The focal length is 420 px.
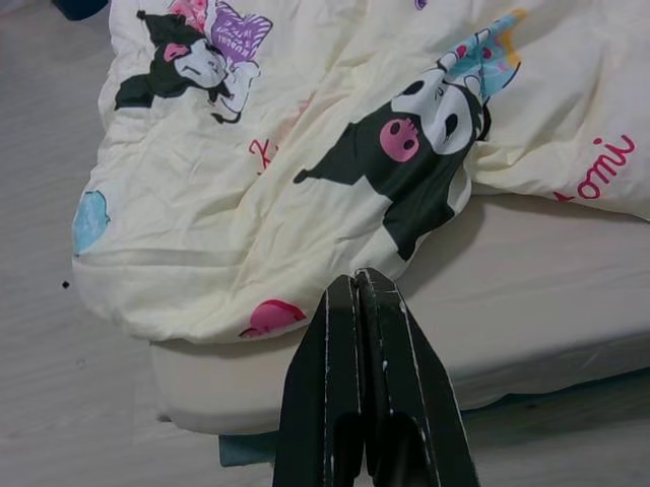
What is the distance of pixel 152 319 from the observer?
438mm

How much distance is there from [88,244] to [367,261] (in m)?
0.345

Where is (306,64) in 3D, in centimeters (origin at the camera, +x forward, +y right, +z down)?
(52.2, -3.0, -22.5)

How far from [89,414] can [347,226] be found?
81.9 cm

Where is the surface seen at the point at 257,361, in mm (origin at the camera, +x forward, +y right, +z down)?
(421, -73, 118)

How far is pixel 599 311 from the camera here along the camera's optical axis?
384 millimetres

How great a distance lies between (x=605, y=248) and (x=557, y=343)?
0.358 feet

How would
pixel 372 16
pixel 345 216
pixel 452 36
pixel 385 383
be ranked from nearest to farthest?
pixel 385 383, pixel 345 216, pixel 452 36, pixel 372 16

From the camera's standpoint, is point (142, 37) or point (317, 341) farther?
point (142, 37)

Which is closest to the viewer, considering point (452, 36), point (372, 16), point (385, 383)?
point (385, 383)

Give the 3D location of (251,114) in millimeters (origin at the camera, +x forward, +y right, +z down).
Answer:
(513, -96, -160)

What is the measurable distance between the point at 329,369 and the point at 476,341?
354mm

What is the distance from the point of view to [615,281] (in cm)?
39.2

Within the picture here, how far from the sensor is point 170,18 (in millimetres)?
592

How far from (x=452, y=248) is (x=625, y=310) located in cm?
16.1

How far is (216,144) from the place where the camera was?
48.6 cm

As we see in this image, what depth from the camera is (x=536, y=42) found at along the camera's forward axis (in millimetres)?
455

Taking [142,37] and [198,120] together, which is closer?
[198,120]

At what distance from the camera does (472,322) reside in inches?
15.70

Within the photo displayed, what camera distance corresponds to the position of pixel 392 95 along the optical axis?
1.335 ft

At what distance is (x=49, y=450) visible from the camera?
862 mm

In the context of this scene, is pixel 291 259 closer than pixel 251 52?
Yes

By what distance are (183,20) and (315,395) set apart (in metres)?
0.653
